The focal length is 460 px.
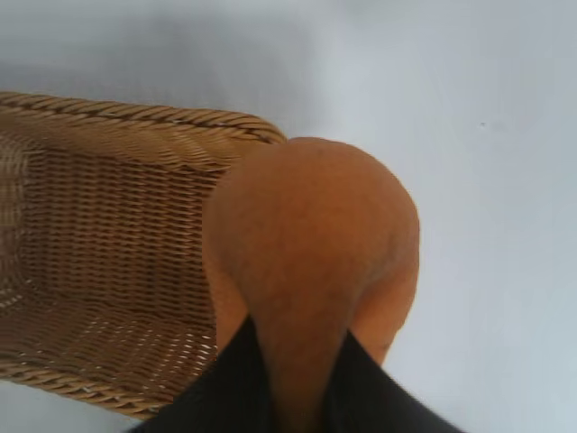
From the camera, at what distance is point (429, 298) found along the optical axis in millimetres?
325

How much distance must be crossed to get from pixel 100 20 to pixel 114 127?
0.134 meters

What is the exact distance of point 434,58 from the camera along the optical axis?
31.8cm

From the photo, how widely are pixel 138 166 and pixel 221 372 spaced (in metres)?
0.312

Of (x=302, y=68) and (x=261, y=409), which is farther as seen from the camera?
(x=302, y=68)

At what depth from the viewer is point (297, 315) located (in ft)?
0.292

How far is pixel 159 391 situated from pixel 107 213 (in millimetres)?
151

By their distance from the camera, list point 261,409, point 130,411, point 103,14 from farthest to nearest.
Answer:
point 103,14
point 130,411
point 261,409

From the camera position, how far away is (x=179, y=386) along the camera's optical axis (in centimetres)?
29.8

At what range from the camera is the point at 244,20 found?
1.126 feet

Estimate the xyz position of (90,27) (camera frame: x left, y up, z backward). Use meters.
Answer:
(0.167, 0.149, -0.368)

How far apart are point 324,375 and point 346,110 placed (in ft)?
0.889

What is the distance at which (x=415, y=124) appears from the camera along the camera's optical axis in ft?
1.056

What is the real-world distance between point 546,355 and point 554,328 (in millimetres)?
19

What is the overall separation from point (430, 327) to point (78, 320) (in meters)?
0.261

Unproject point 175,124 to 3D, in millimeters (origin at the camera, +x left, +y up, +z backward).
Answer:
(73, 52, -270)

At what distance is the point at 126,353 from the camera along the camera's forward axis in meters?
0.324

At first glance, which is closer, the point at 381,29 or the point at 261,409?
the point at 261,409

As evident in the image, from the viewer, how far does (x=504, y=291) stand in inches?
12.37

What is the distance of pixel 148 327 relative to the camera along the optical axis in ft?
1.157

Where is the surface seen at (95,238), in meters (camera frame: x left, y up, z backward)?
(0.164, -0.020, -0.372)

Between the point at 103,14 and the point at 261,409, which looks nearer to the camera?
the point at 261,409

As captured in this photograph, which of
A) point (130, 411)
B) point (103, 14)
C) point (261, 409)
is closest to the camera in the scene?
point (261, 409)
